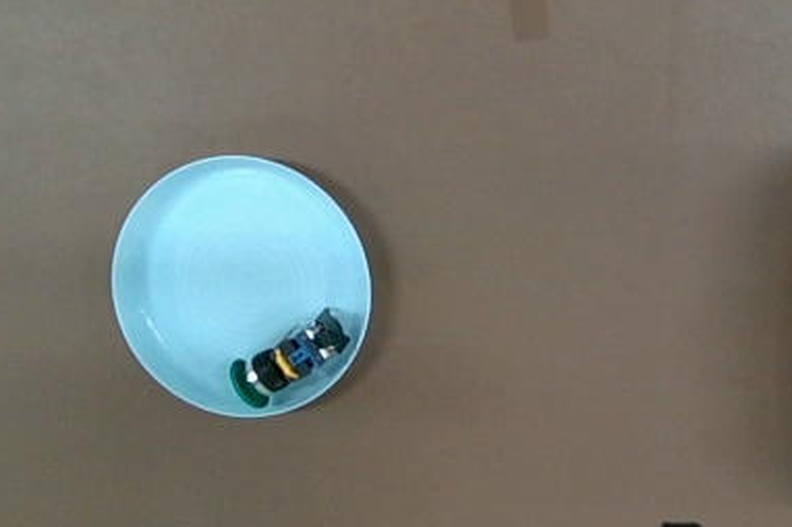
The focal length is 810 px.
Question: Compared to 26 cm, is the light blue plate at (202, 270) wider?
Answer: No

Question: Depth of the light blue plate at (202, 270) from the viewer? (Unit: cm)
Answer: Approximately 57 cm

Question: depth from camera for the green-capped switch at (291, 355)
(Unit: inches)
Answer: Approximately 21 in

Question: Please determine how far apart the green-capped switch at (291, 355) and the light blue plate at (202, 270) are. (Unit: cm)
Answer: Approximately 10 cm

